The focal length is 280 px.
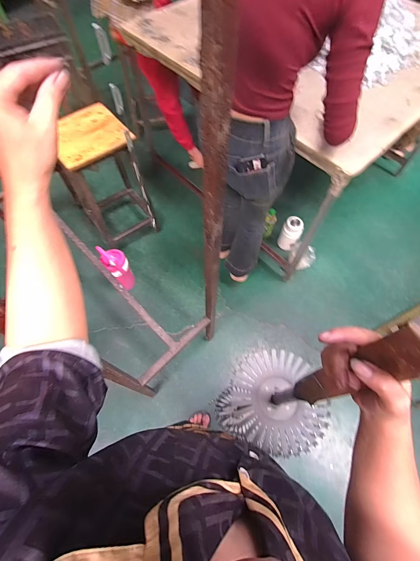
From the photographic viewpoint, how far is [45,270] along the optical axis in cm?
30.8

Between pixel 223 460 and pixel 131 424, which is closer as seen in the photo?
pixel 223 460

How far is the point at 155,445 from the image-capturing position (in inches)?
12.70

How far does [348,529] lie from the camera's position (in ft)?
1.105

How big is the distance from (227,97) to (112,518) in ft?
1.468

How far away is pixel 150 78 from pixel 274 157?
1329 millimetres

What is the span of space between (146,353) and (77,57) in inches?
74.43

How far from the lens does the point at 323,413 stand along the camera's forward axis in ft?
1.958

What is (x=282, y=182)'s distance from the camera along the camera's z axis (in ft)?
2.989

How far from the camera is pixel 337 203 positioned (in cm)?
185.8

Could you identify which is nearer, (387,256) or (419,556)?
(419,556)

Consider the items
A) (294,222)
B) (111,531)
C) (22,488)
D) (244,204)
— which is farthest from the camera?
(294,222)

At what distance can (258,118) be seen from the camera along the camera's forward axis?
0.680 m

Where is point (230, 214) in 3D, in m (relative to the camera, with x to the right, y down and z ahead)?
(0.094, -0.298, 1.277)

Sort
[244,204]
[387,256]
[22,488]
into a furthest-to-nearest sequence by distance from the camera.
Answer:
[387,256], [244,204], [22,488]

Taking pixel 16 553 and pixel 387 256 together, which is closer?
pixel 16 553

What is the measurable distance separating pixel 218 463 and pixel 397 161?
7.125 ft

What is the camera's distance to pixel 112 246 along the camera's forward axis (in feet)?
5.393

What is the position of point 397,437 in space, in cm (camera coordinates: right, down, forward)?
(19.1, 15.9, 28.6)

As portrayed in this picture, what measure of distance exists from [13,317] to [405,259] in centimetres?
194.2

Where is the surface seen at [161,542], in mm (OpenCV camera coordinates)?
(-33, 180, 194)

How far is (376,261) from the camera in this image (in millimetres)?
1648

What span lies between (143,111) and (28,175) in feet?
6.052
